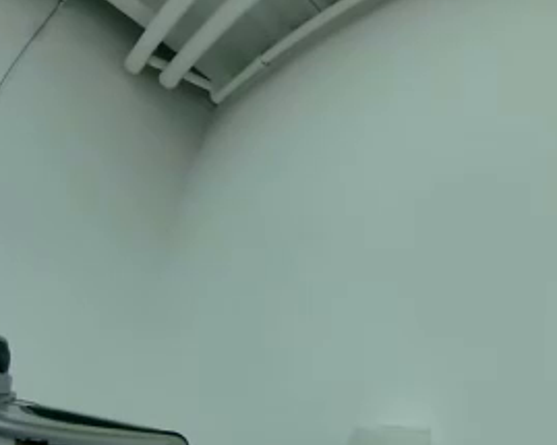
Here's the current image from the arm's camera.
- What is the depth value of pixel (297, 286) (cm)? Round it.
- Close to 65 cm.
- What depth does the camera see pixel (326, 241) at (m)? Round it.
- Pixel (326, 241) sits about 0.66 m away.
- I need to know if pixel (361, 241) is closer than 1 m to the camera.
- Yes.
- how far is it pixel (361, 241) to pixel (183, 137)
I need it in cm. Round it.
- ~127 cm
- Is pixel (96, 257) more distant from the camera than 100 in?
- No.
